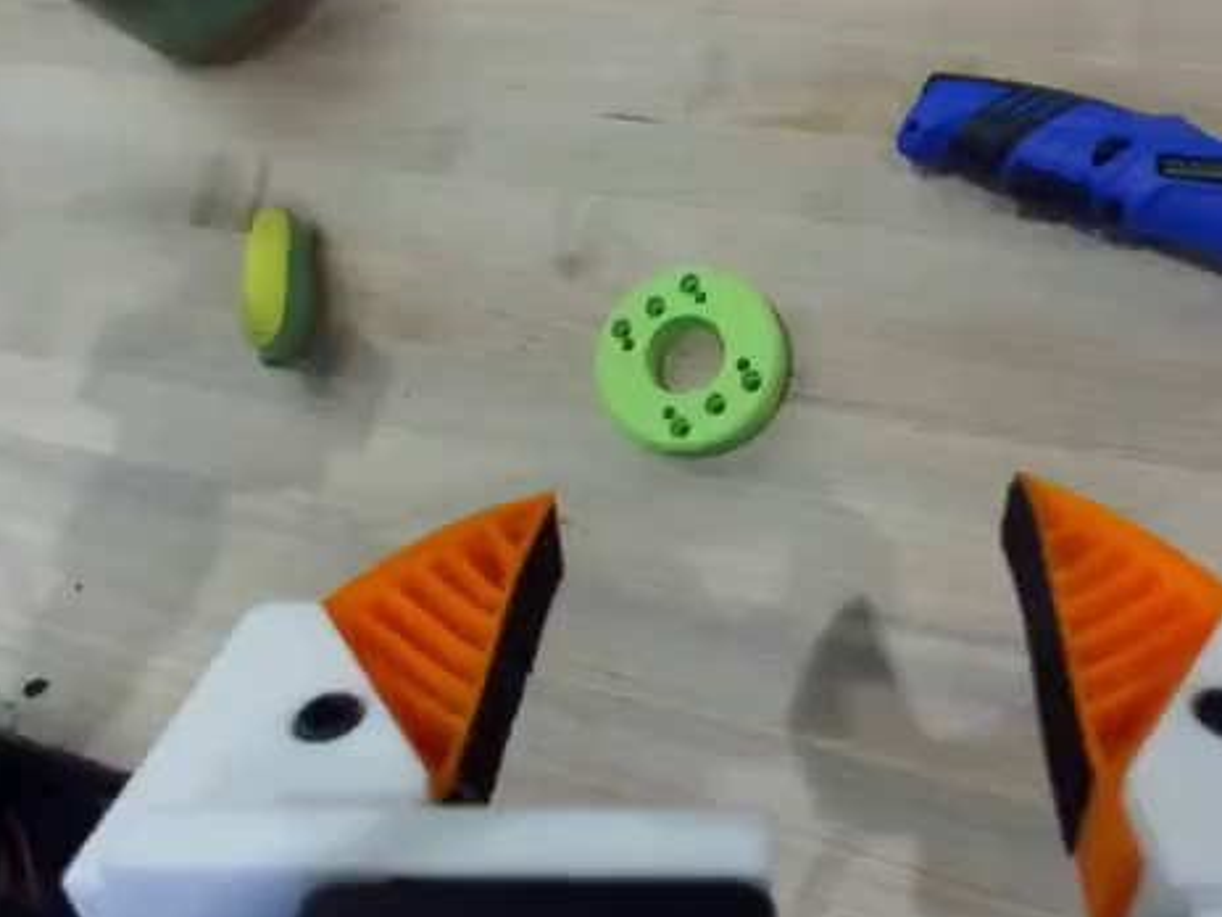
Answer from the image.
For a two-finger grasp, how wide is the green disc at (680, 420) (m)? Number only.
0.087
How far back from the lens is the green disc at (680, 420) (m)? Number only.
0.438
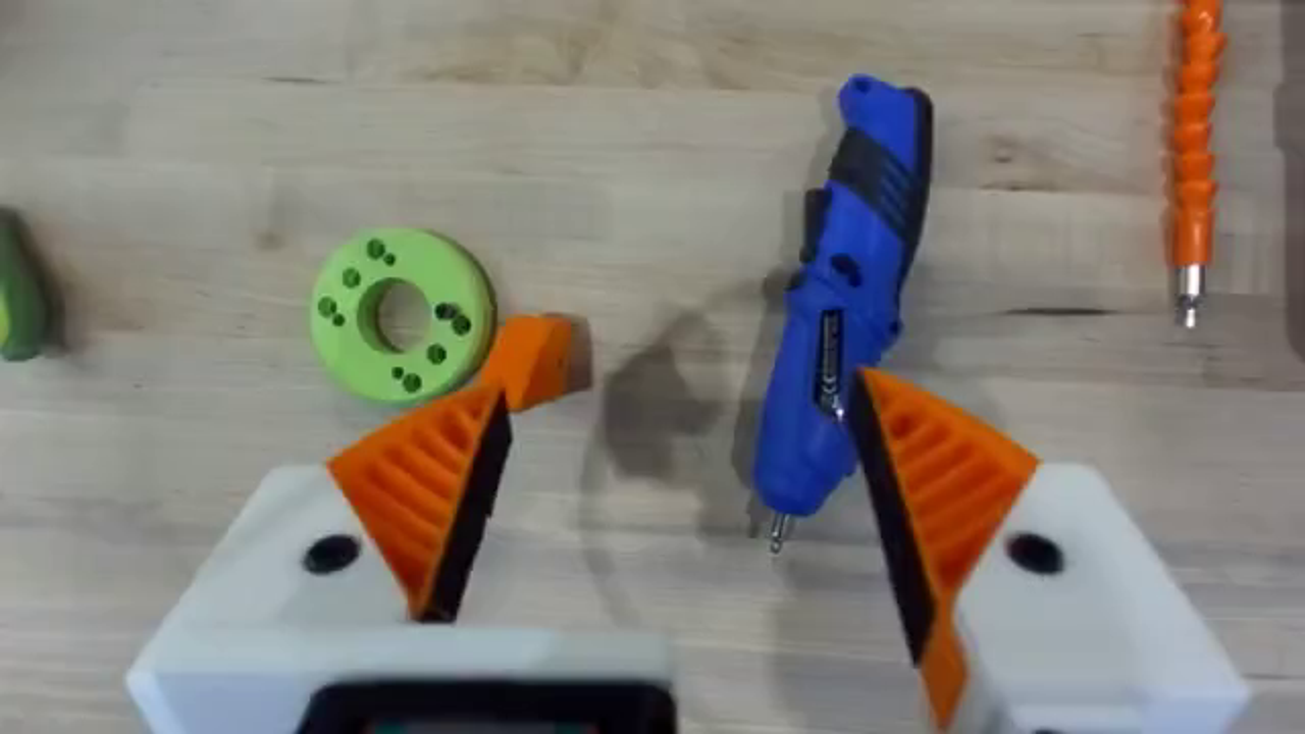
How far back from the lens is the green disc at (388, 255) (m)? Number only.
0.371
